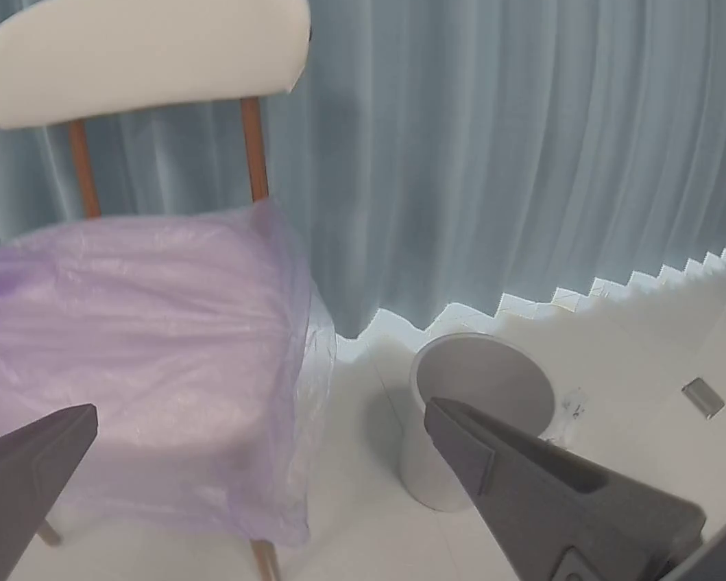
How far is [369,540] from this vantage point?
0.546 m

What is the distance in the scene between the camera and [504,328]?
102.2 cm

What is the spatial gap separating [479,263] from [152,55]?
87.2 cm

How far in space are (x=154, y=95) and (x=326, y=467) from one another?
0.683 m

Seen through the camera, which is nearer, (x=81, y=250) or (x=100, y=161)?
(x=81, y=250)

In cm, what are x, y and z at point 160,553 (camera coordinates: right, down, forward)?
(-28.9, 44.9, 45.6)

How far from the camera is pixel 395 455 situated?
68.6cm

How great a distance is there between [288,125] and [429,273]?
47.3cm

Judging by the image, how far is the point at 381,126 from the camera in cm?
66.0

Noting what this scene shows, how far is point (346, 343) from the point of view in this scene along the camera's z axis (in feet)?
3.065

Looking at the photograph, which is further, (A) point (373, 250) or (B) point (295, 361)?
(A) point (373, 250)

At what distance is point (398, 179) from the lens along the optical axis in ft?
2.579

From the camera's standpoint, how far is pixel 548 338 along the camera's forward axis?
990 millimetres

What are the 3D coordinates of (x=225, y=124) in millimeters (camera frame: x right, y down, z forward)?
(-250, -313, 586)

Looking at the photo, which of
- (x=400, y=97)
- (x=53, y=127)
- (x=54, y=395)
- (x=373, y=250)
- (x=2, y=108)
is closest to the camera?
(x=54, y=395)

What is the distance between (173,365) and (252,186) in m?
0.363

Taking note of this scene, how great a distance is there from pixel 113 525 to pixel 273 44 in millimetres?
788

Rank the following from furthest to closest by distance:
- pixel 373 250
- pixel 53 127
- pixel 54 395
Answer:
1. pixel 373 250
2. pixel 53 127
3. pixel 54 395

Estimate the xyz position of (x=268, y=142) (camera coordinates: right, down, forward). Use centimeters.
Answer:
(-15.4, -25.3, 55.8)

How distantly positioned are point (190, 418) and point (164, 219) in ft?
0.885

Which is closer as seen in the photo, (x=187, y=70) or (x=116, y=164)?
(x=187, y=70)

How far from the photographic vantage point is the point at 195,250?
35.4 centimetres

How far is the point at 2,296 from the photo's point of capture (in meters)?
0.219
